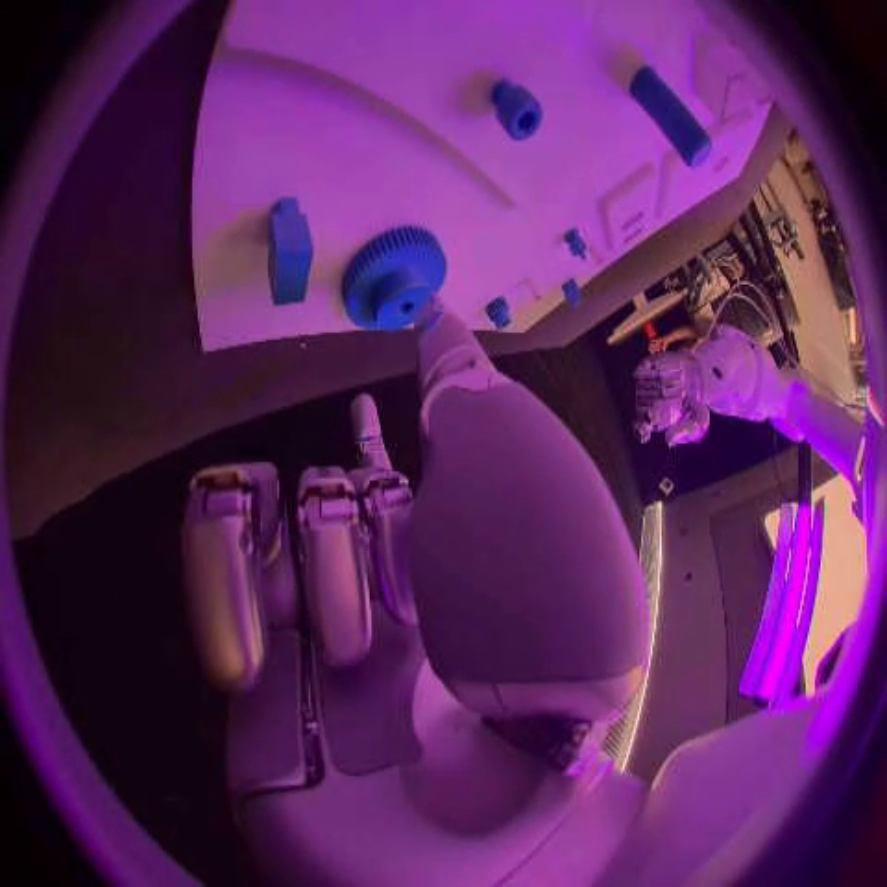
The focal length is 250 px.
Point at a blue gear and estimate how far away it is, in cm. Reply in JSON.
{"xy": [398, 272], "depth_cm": 11.0}
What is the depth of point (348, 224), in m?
0.086
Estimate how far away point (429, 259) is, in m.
0.116
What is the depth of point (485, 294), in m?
0.201
